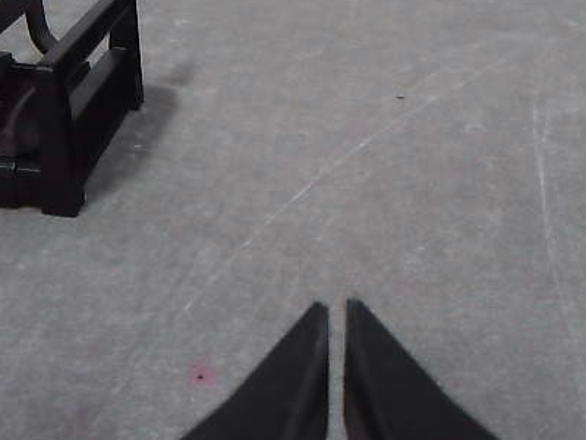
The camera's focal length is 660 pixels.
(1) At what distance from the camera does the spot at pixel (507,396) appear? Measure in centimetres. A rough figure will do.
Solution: Maybe 26 cm.
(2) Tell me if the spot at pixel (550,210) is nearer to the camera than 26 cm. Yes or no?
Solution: no
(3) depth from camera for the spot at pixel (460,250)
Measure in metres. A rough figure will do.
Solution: It's roughly 0.32 m from the lens.
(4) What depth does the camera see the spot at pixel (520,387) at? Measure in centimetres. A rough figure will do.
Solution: Its depth is about 26 cm.
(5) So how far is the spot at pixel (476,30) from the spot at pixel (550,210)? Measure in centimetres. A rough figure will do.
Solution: Roughly 26 cm.
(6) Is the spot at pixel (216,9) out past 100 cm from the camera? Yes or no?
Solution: no
